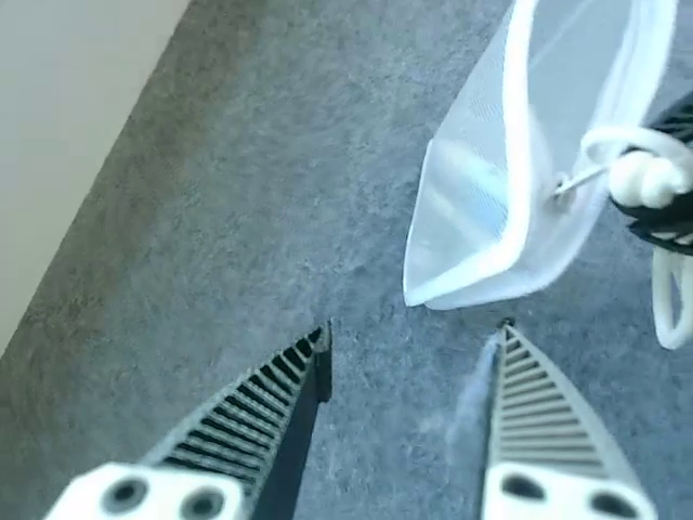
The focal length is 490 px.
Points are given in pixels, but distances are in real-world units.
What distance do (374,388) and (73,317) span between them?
0.314 meters

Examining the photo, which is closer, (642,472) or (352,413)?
(642,472)

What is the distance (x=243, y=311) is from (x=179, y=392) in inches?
3.35

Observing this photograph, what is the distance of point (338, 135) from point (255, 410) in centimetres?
33.4

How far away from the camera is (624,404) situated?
0.910 feet

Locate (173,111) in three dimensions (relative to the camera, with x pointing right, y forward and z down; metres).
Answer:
(-0.174, 0.487, -0.147)

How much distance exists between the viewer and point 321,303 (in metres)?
0.367

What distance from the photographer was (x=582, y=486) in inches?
2.99

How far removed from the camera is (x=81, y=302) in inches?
18.54

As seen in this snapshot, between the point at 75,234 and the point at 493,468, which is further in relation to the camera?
the point at 75,234

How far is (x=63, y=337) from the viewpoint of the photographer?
46.9cm

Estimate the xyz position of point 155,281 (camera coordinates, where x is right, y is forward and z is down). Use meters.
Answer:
(-0.174, 0.440, 0.019)

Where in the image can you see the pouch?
(509, 195)

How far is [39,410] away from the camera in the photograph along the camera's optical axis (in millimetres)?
458

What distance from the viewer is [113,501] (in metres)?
0.070

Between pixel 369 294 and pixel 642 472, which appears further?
pixel 369 294

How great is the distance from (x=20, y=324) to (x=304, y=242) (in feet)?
1.081

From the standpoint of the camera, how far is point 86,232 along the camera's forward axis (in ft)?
1.618
